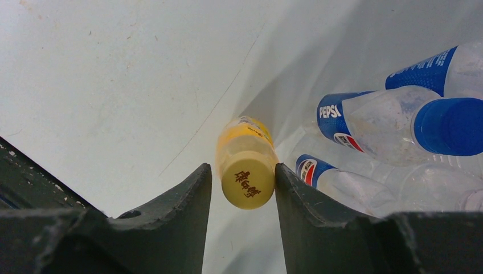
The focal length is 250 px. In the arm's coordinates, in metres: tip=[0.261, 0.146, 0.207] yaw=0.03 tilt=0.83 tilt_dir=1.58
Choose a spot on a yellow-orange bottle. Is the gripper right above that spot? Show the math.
Yellow-orange bottle: at (247, 160)
Where the gripper would land: (242, 166)
Gap right in the picture ≈ 0.003 m
Gap up in the picture ≈ 0.006 m
Picture right, in the arm's axes = (cos(yaw), sin(yaw)) = (cos(0.03), sin(0.03)) = (1.000, 0.030)
Picture up, in the arm's axes = (-sin(yaw), cos(yaw)) = (-0.030, 1.000)
Move = gap right × picture right + gap up × picture up = 0.003 × (1.000, 0.030) + 0.006 × (-0.030, 1.000) = (0.003, 0.006) m
Target = tip + move = (0.261, 0.146) + (0.003, 0.006) = (0.264, 0.152) m
Length of the move = √(0.003² + 0.006²) = 0.007 m
Lined up (within 0.02 m)? 0.007 < 0.02, so yes
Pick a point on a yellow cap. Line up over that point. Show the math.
Yellow cap: at (247, 176)
Where the gripper would land: (242, 166)
Gap right in the picture ≈ 0.003 m
Gap up in the picture ≈ -0.003 m
Picture right, in the arm's axes = (cos(yaw), sin(yaw)) = (cos(0.03), sin(0.03)) = (1.000, 0.030)
Picture up, in the arm's axes = (-sin(yaw), cos(yaw)) = (-0.030, 1.000)
Move = gap right × picture right + gap up × picture up = 0.003 × (1.000, 0.030) + (-0.003) × (-0.030, 1.000) = (0.003, -0.003) m
Target = tip + move = (0.261, 0.146) + (0.003, -0.003) = (0.264, 0.143) m
Length of the move = √(0.003² + (-0.003)²) = 0.004 m
Lined up to begin with (within 0.02 m)? 0.004 < 0.02, so yes
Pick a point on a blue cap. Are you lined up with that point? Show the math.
Blue cap: at (448, 119)
Where the gripper would land: (242, 166)
Gap right in the picture ≈ 0.104 m
Gap up in the picture ≈ 0.028 m
Picture right, in the arm's axes = (cos(yaw), sin(yaw)) = (cos(0.03), sin(0.03)) = (1.000, 0.030)
Picture up, in the arm's axes = (-sin(yaw), cos(yaw)) = (-0.030, 1.000)
Move = gap right × picture right + gap up × picture up = 0.104 × (1.000, 0.030) + 0.028 × (-0.030, 1.000) = (0.103, 0.031) m
Target = tip + move = (0.261, 0.146) + (0.103, 0.031) = (0.364, 0.177) m
Length of the move = √(0.103² + 0.031²) = 0.108 m
Lined up (within 0.02 m)? 0.108 ≥ 0.02, so no
